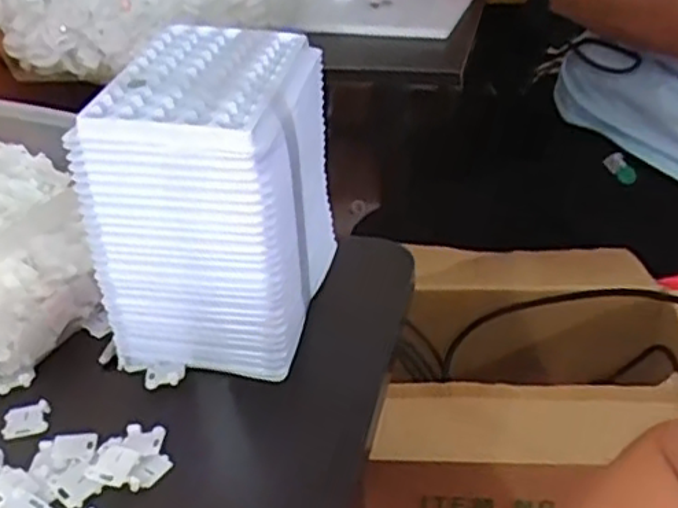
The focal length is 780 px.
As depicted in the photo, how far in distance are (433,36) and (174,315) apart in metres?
0.52

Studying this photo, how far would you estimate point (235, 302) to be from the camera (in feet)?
1.30

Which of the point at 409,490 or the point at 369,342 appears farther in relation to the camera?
the point at 369,342

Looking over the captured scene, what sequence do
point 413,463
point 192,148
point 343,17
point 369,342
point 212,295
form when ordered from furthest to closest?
point 343,17 → point 369,342 → point 413,463 → point 212,295 → point 192,148

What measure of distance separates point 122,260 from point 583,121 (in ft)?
2.21

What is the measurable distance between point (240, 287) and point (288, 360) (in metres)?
0.05

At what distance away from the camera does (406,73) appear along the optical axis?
2.467ft

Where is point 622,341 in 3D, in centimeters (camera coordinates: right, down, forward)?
(26.6, 8.2, 73.5)

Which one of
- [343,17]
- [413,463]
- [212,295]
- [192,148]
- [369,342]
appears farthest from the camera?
[343,17]

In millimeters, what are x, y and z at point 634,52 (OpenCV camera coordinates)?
(326, -222, 865)

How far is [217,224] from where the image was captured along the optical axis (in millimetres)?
368

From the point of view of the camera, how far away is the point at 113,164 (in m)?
0.36

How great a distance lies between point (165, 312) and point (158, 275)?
24 mm

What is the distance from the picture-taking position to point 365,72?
0.79 m

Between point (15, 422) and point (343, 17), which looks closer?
point (15, 422)

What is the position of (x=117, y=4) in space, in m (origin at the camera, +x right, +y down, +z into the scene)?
(-0.203, -0.229, 0.721)

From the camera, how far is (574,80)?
904 mm

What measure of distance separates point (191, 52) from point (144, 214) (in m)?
0.10

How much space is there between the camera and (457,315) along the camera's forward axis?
0.73 meters

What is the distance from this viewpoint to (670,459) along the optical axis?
31.1cm

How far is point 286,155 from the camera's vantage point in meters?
0.38

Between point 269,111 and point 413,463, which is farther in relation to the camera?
point 413,463

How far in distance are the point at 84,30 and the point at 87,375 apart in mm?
401
